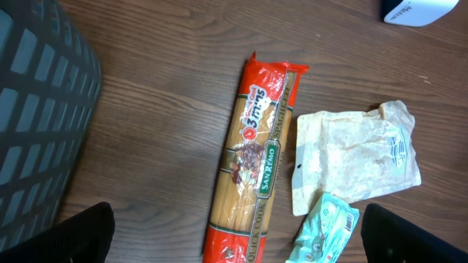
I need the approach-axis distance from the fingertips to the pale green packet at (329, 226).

~7.0 inches

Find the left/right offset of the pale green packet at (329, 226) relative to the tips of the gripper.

Right 5.4 inches

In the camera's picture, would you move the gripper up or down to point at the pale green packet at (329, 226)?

Down

